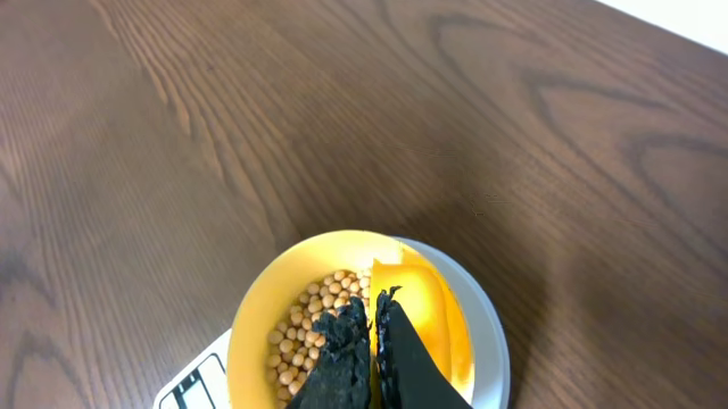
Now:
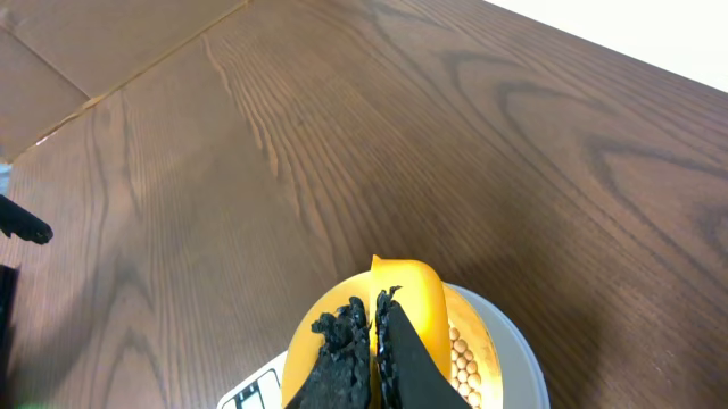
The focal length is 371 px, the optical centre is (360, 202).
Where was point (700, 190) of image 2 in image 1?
[626, 119]
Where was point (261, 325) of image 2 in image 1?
[193, 305]
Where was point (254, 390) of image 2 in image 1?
[195, 379]
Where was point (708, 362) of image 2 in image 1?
[636, 282]
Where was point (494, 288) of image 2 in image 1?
[442, 235]
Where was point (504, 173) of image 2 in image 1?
[443, 114]
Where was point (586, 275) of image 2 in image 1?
[529, 213]
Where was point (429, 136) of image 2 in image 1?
[360, 78]
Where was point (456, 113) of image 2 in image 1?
[387, 50]
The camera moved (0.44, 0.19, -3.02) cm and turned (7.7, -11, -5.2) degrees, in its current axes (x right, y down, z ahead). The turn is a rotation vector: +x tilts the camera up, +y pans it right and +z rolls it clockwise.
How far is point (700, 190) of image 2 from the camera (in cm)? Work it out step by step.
Match in image 1: (626, 119)
Lens distortion: small
Without the rotation = (626, 119) rotated by (-7.7, 11, 5.2) degrees = (752, 192)
Disparity in x = 752 - 700 = 52 px
Pixels from centre = 752 - 360 = 392 px
Depth = (focal length * move right - pixels from centre * move ahead) / disparity = (371 * 0.44 - 392 * (-3.02)) / 52 = (163.24 - (-1183.84)) / 52 = 1347.08 / 52 = 25.9 cm
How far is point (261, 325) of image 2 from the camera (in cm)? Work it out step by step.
Match in image 1: (193, 305)
Lens distortion: small
Without the rotation = (193, 305) rotated by (-7.7, 11, 5.2) degrees = (257, 340)
Disparity in y = 340 - 325 = 15 px
Pixels from centre = 340 - 202 = 138 px
Depth = (focal length * move down - pixels from centre * move ahead) / disparity = (371 * 0.19 - 138 * (-3.02)) / 15 = (70.49 - (-416.76)) / 15 = 487.25 / 15 = 32.5 cm
